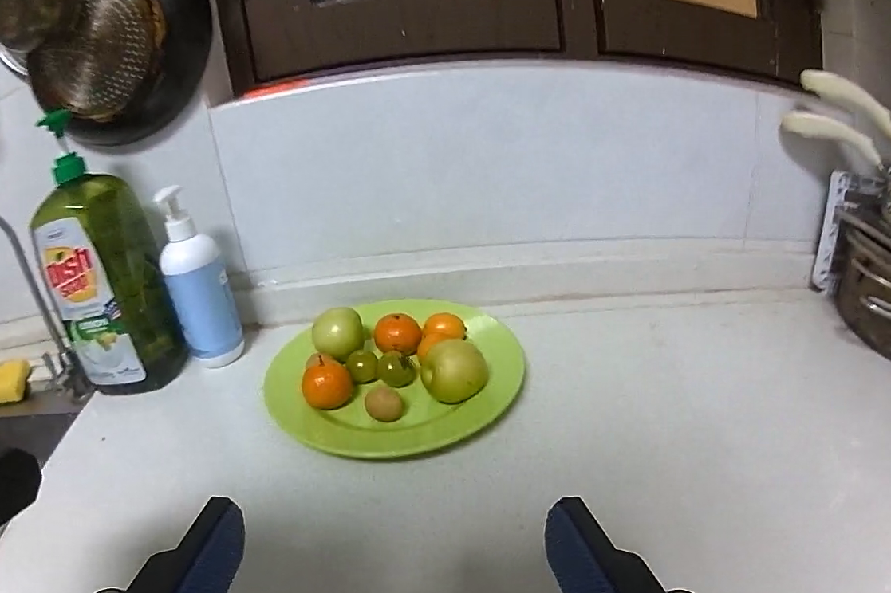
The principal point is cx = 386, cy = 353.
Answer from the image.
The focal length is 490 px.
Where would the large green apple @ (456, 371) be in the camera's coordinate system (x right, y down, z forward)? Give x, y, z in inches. (1.8, 0.1, 14.3)
